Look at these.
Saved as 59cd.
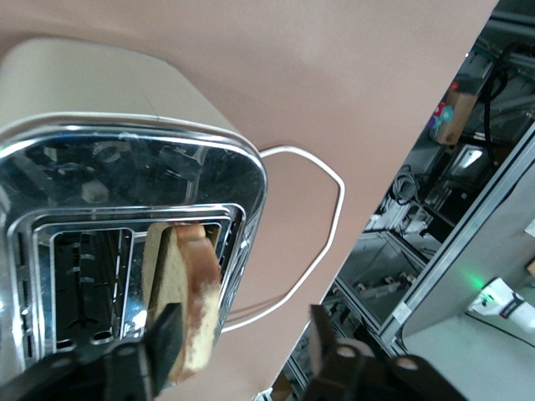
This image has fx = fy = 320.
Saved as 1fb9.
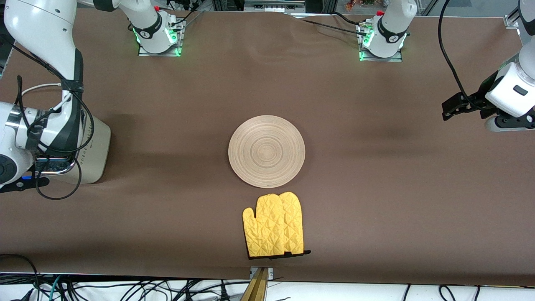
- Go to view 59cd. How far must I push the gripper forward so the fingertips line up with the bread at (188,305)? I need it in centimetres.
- The fingertips would draw even with the bread at (188,305) after a forward move of 1.4 centimetres.
